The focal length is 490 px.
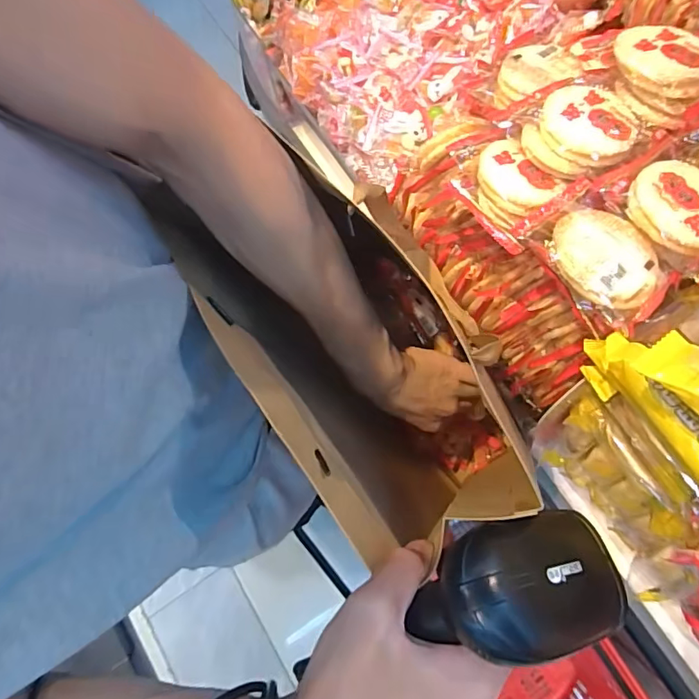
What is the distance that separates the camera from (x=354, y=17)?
0.57 m

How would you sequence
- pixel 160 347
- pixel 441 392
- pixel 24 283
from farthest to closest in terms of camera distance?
1. pixel 441 392
2. pixel 160 347
3. pixel 24 283

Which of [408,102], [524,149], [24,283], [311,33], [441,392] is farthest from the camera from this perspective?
[311,33]

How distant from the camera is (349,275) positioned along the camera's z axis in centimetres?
35.8

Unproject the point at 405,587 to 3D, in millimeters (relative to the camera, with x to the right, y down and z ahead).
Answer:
(30, 116, 253)

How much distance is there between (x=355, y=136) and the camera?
53.8 cm

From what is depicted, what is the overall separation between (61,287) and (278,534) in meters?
0.38

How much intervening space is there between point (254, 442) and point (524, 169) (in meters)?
0.31

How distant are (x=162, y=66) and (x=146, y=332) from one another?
13.8 cm

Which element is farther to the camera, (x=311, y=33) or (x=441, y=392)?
(x=311, y=33)

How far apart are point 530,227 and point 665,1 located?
0.25 m

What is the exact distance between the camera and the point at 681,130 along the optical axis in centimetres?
34.3

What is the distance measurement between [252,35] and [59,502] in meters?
0.65

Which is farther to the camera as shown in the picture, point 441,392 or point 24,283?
point 441,392

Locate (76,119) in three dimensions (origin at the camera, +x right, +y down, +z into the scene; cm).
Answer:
(-11.7, -10.2, 22.3)

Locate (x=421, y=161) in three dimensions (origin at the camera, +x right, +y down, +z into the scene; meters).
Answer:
(0.070, -0.180, 0.452)

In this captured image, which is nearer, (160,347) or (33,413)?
(33,413)

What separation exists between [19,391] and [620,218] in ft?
1.19

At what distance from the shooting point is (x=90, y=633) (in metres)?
0.31

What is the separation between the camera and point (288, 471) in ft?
1.69

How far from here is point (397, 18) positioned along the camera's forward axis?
0.53 m

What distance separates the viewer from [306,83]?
0.61 meters

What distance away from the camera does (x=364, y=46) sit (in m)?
0.55
